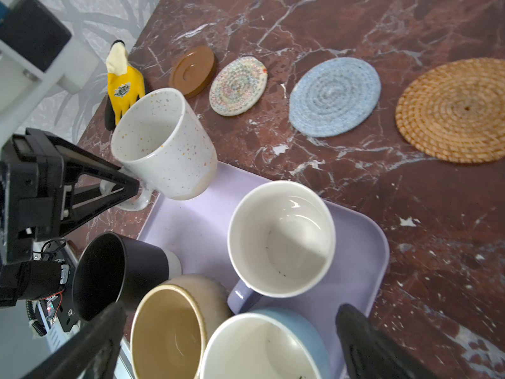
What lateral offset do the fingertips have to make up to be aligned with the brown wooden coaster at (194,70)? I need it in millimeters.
60 mm to the left
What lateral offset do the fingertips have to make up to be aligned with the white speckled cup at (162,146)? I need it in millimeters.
56 mm to the left
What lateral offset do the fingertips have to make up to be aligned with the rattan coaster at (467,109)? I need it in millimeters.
236 mm to the right
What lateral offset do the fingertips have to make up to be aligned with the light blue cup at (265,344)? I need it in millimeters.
41 mm to the right
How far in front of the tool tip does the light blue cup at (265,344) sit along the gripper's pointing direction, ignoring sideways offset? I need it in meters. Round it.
0.07 m
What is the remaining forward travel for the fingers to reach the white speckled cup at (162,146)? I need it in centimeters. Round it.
13 cm
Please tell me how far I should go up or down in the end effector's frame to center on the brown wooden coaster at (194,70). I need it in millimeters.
97 mm up
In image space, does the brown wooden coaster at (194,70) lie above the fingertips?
yes
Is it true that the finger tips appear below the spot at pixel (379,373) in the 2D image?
no
